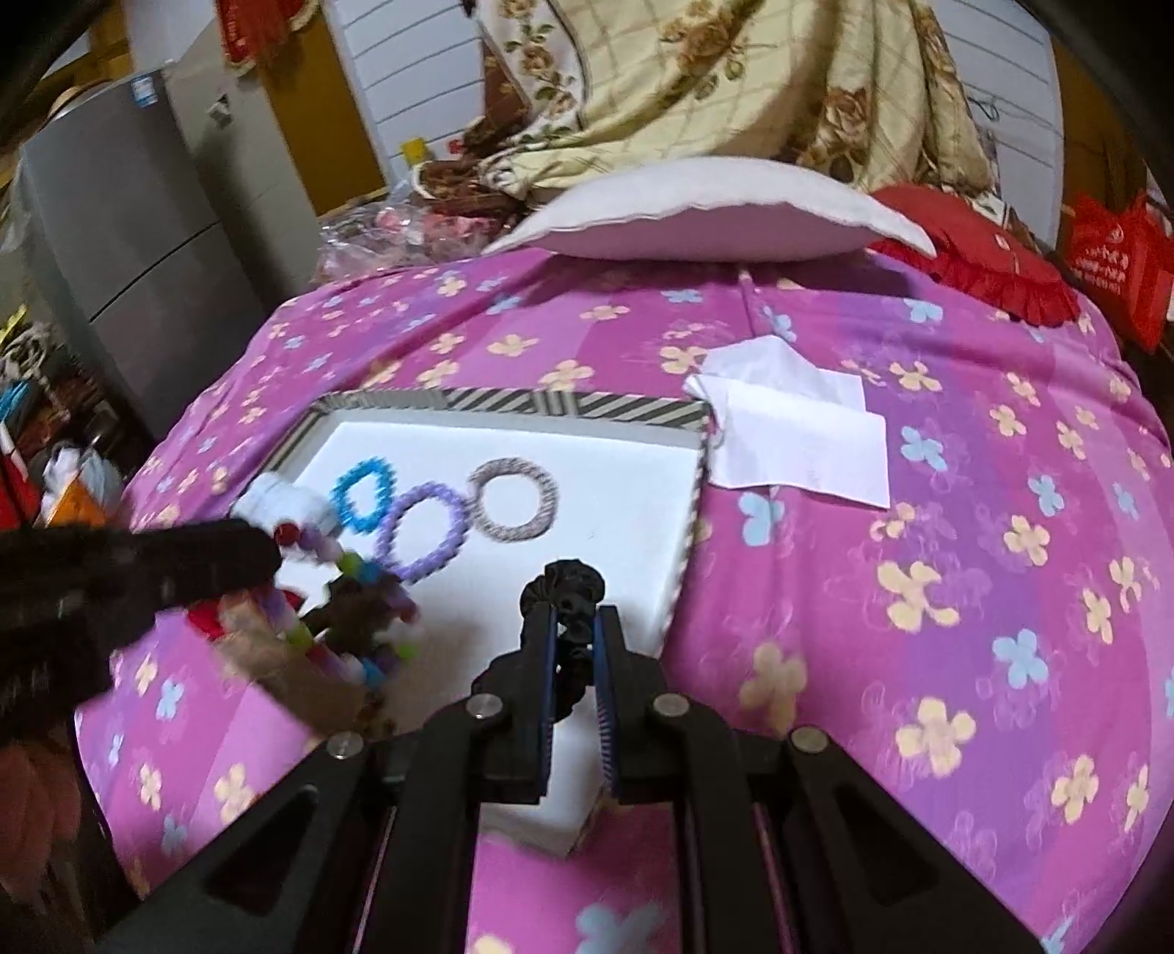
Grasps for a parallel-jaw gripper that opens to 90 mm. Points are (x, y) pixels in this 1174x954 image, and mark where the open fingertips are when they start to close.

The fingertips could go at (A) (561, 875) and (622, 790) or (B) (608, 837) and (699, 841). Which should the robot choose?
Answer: A

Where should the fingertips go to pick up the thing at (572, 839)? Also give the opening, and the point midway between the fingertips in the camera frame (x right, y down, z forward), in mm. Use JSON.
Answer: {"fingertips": [[539, 801], [553, 879]], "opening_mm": 35, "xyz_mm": [-8, 134, 141]}

